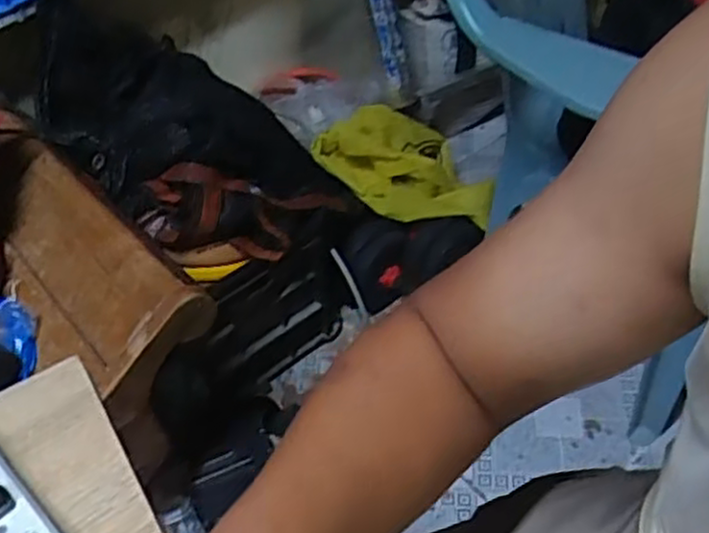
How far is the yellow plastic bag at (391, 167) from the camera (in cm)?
148.6
